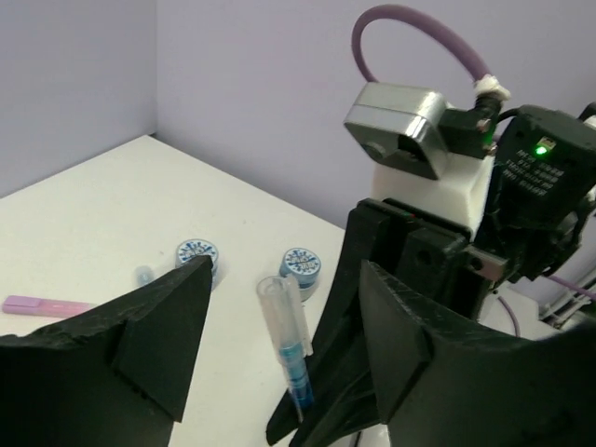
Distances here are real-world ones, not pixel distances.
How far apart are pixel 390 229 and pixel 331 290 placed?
0.043m

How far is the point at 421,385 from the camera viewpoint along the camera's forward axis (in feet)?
0.244

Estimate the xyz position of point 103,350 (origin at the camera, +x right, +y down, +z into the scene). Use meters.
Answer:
(-0.038, 0.024, 0.070)

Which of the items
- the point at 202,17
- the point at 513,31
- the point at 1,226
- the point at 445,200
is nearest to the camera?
the point at 445,200

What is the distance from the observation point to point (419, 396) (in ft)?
0.249

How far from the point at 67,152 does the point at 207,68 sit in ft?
1.092

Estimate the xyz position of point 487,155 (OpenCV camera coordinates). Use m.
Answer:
(0.082, -0.031, 0.157)

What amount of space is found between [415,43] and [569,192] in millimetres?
501

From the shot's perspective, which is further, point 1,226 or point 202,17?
point 202,17

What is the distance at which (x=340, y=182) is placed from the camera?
2.610 feet

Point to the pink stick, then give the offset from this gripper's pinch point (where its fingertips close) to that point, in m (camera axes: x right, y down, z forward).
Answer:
(47, 304), offset (-0.338, 0.090, 0.346)

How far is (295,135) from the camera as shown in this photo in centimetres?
78.2

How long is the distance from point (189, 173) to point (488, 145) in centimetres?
75.1

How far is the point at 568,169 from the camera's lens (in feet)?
0.608

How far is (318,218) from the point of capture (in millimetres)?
812

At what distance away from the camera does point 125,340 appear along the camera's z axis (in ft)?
0.258

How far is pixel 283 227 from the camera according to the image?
2.493 feet

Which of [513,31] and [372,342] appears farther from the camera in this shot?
[513,31]
